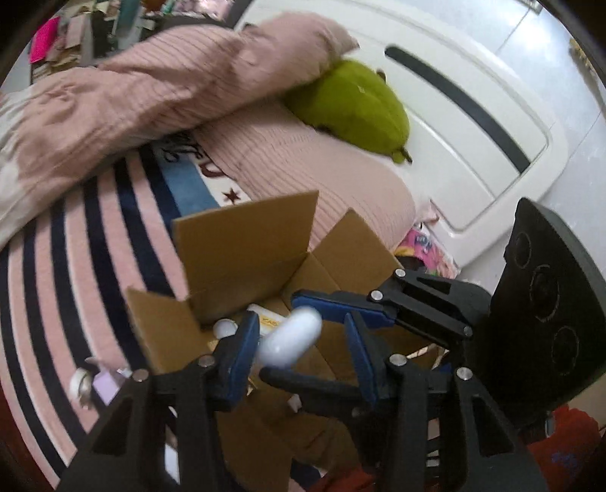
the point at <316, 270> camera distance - 0.25 m
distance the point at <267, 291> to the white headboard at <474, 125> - 0.65 m
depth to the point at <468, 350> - 0.09 m
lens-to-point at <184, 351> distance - 0.12 m
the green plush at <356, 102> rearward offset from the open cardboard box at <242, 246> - 0.25 m
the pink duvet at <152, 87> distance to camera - 0.23 m
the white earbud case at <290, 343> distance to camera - 0.11 m
